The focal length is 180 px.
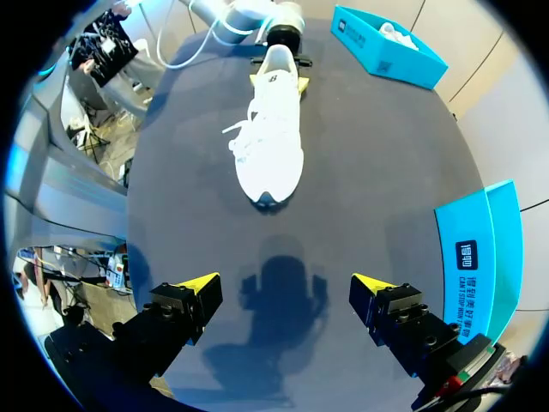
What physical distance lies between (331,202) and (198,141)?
0.910 feet

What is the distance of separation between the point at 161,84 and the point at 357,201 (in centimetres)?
64.7

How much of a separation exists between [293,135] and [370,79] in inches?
14.19

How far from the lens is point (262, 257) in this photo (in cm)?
26.5

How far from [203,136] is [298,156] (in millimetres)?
203

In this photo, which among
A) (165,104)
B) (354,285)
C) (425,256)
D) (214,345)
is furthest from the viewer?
(165,104)

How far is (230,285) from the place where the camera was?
0.254m

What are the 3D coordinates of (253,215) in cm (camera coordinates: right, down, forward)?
(-5.2, 0.6, 27.9)

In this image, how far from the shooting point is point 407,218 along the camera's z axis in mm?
281

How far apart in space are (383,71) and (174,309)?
63.3 cm

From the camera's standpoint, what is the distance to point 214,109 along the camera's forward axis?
326 millimetres

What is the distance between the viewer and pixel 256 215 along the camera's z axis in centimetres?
27.9

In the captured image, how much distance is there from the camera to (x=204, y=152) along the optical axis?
0.991ft

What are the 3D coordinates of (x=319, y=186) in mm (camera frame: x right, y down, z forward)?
(54, -40, 291)

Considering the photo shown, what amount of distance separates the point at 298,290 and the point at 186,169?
0.943 feet

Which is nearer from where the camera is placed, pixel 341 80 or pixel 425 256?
pixel 425 256

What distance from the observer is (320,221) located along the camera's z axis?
27.9 cm

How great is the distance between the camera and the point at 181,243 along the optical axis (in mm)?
266

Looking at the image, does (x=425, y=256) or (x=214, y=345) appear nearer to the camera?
(x=214, y=345)

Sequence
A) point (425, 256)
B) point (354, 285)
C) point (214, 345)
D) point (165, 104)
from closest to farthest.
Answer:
point (354, 285) → point (214, 345) → point (425, 256) → point (165, 104)

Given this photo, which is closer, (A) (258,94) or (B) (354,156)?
(A) (258,94)

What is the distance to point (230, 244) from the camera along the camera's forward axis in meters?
0.268

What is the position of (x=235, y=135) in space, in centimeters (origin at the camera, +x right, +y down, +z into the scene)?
(-9.7, -14.4, 31.1)
